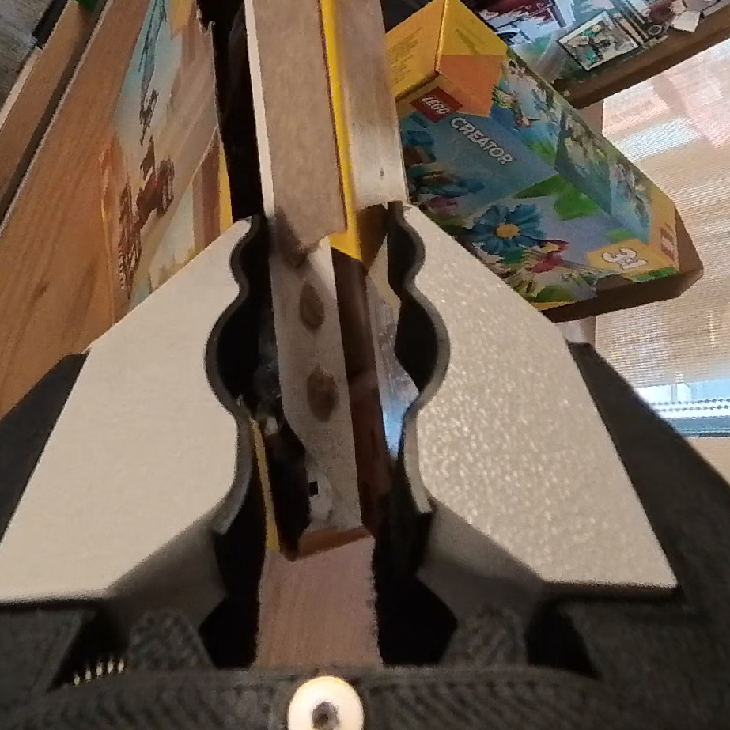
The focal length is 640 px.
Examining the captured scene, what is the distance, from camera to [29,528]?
0.071m

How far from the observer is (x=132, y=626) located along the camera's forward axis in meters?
0.067

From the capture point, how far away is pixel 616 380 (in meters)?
0.091

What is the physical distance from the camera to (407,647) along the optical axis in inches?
15.23

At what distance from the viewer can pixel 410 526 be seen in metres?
0.079

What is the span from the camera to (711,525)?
0.075m

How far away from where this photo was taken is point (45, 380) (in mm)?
88

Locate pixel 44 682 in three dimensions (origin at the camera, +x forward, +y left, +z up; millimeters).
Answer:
(59, 28, -27)

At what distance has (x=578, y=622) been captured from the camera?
0.066m

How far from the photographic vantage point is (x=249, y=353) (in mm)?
108
